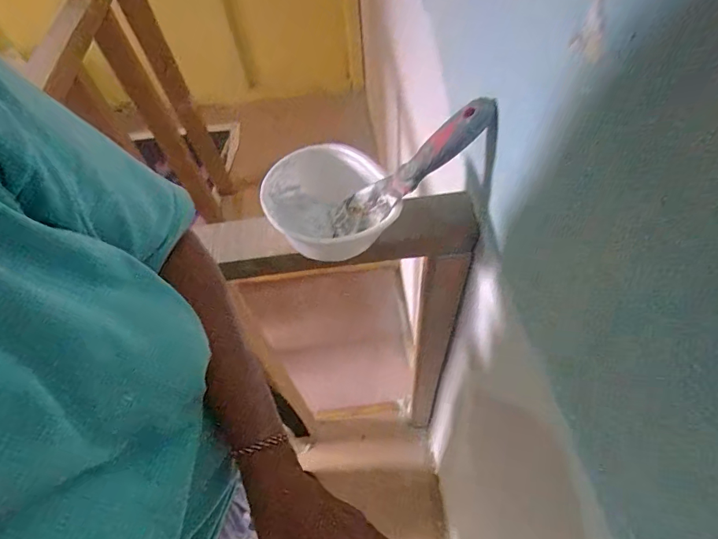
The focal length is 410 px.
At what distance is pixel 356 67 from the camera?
2.04 metres

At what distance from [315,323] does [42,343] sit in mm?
1318

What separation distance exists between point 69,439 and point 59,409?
0.62 inches

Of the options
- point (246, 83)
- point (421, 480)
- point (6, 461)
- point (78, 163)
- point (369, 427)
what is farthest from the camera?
point (246, 83)

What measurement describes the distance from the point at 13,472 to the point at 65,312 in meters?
0.07

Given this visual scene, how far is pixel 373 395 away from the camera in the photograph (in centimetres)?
134.9

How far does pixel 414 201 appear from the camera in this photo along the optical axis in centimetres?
49.1

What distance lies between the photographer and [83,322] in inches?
7.92

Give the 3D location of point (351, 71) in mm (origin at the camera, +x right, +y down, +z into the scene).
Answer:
(-40, -1025, 2097)

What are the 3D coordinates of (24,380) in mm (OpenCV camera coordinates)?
(-143, 47, 173)

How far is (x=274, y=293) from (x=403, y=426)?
673 millimetres

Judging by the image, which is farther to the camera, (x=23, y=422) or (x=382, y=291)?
(x=382, y=291)

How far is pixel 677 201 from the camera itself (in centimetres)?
43.0

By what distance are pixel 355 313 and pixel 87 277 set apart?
1.26 metres

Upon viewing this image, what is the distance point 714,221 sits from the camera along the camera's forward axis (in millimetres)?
436

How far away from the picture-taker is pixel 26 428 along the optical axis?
173 millimetres

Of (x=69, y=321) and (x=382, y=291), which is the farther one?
(x=382, y=291)

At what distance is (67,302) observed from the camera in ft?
0.64

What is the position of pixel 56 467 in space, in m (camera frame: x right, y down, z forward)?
(-0.137, 0.089, 0.183)

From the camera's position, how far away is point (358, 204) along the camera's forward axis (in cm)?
42.9

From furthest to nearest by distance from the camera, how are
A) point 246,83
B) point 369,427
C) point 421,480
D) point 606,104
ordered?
1. point 246,83
2. point 369,427
3. point 421,480
4. point 606,104

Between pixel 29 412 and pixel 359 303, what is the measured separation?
4.254 feet

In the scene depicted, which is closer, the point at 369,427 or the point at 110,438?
the point at 110,438
